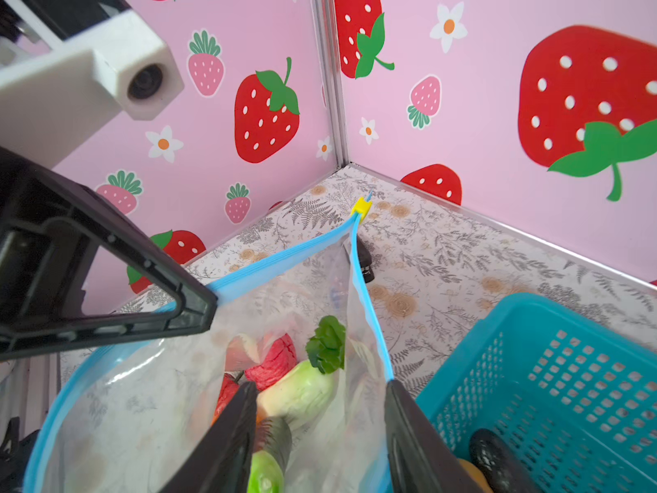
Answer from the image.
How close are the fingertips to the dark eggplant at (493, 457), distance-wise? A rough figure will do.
About 27 cm.
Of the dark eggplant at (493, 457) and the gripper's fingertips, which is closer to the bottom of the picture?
The dark eggplant at (493, 457).
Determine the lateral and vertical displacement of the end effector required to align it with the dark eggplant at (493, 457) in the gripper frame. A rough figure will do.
16 cm to the right, then 20 cm down.
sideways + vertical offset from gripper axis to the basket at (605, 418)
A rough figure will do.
28 cm to the right, then 18 cm down.
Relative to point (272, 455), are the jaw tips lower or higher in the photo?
Higher.
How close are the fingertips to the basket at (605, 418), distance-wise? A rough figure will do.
About 34 cm.
